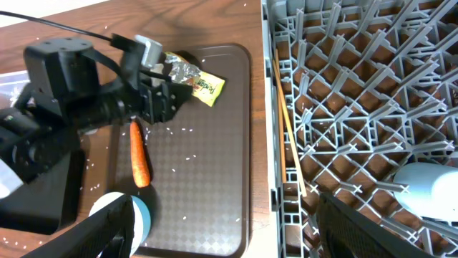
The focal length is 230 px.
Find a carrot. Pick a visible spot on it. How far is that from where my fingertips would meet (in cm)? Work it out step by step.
Where the fingertips would meet: at (226, 213), depth ≈ 9.5 cm
Carrot: at (142, 178), depth ≈ 44.6 cm
Forward = object depth - fingertip depth = 44.6 - 9.5 = 35.1 cm
Right of the fingertips ≈ -16.2 cm
Down from the fingertips ≈ 6.3 cm
Straight-line distance = sqrt(forward^2 + right^2 + down^2) = sqrt(35.1^2 + (-16.2)^2 + 6.3^2) = 39.2 cm
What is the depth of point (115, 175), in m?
0.490
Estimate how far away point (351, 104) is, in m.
0.375
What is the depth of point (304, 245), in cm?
36.6
